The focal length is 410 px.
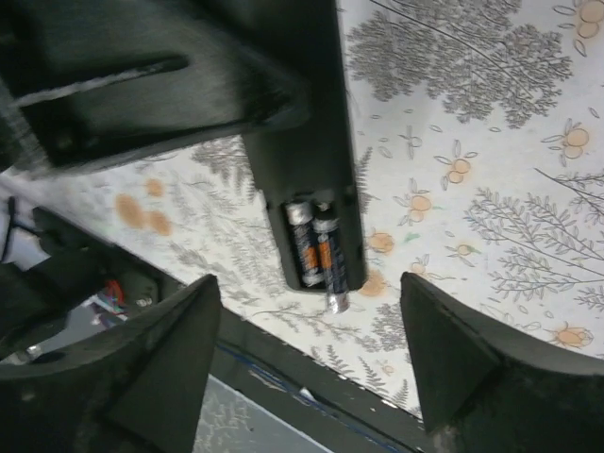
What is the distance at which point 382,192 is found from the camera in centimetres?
27.9

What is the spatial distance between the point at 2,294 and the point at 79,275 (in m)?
0.077

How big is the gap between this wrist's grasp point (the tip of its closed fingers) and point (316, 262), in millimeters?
18

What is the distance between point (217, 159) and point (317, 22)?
0.234 m

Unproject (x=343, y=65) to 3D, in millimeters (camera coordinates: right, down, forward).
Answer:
(12, -48, 122)

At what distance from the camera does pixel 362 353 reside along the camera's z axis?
1.174 feet

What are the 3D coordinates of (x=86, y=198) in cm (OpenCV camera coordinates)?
(-23.4, -3.0, 44.8)

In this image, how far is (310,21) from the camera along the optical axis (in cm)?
11.2

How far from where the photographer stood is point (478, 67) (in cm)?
21.9

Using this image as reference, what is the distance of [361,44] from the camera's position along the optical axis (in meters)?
0.242

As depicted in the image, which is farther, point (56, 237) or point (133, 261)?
point (56, 237)

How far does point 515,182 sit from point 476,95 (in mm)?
56

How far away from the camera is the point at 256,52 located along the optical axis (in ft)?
0.373

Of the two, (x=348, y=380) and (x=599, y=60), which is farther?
(x=348, y=380)

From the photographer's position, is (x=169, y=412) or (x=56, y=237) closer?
(x=169, y=412)

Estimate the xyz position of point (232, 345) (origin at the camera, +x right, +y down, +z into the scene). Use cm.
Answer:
(-7.4, 12.9, 44.0)

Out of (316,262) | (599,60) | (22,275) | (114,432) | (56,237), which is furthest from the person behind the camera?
(56,237)

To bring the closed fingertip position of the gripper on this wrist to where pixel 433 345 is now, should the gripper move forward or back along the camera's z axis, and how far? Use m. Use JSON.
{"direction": "back", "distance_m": 0.040}

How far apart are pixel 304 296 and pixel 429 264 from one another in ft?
0.393

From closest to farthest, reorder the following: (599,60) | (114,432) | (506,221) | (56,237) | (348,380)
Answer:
(114,432)
(599,60)
(506,221)
(348,380)
(56,237)

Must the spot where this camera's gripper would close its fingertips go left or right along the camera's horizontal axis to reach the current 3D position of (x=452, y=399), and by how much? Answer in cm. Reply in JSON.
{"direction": "right", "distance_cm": 3.3}

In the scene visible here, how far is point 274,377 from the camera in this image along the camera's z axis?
431 millimetres

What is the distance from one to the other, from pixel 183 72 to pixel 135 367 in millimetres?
80

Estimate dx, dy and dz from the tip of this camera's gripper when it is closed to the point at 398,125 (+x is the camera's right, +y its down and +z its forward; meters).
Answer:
(0.057, -0.083, 0.104)

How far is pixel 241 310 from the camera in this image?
0.409 meters

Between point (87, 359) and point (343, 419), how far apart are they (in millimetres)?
387

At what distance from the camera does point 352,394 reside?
387mm
